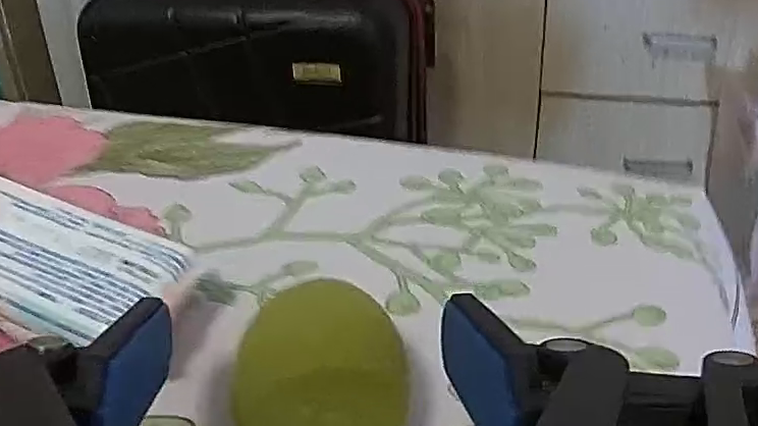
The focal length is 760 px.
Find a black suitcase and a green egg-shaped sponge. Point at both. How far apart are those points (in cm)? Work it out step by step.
Black suitcase: at (323, 39), depth ≈ 71.4 cm
Green egg-shaped sponge: at (323, 383), depth ≈ 15.0 cm
Offset in the image plane ≈ 14.9 cm
Depth offset = 71.4 - 15.0 = 56.4 cm
Total distance = sqrt(offset in the image plane^2 + depth offset^2) = sqrt(14.9^2 + 56.4^2) = 58.3 cm
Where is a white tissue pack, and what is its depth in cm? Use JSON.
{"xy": [6, 255], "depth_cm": 19.2}
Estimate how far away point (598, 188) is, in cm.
25.0
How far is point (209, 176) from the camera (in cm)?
26.5
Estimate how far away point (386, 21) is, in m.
0.718
